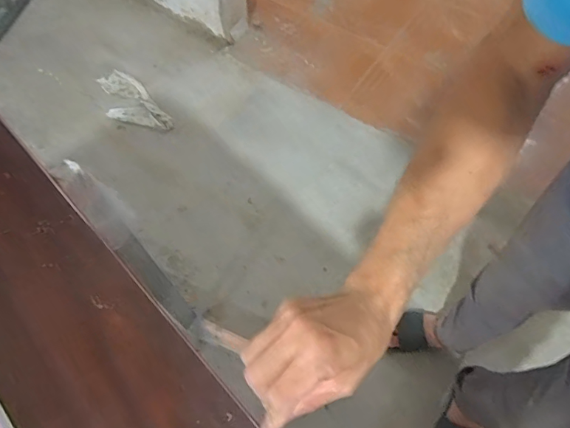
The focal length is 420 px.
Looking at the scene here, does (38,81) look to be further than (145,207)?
Yes

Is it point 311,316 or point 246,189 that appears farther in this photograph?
point 246,189

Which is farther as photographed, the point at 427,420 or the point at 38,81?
the point at 38,81

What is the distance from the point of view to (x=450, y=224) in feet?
1.210

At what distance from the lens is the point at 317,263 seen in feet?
4.219

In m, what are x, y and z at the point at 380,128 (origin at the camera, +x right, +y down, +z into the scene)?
(0.348, -0.313, 1.531)

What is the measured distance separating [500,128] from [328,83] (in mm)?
1437

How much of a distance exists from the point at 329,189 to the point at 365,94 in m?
0.527

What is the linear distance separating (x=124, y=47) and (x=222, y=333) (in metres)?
1.372

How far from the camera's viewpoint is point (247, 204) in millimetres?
1387

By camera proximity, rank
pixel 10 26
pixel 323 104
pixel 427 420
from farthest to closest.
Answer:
pixel 10 26 > pixel 323 104 > pixel 427 420

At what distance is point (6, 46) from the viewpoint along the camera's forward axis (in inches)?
70.16

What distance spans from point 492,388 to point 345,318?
2.291ft

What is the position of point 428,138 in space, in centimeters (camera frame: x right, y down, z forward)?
(12.6, -6.7, 37.0)

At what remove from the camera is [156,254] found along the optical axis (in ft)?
4.342

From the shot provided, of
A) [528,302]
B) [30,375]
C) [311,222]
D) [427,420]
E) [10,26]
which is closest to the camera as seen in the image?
[30,375]

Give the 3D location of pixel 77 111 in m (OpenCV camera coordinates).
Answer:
(-0.821, -0.407, 1.662)

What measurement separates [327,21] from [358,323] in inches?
71.70

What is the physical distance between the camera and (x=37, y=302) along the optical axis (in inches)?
15.59

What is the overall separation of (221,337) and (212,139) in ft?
2.404

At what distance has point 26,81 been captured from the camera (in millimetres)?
1737

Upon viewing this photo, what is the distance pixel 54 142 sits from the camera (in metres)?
1.589

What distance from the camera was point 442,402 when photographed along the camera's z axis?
1115 millimetres
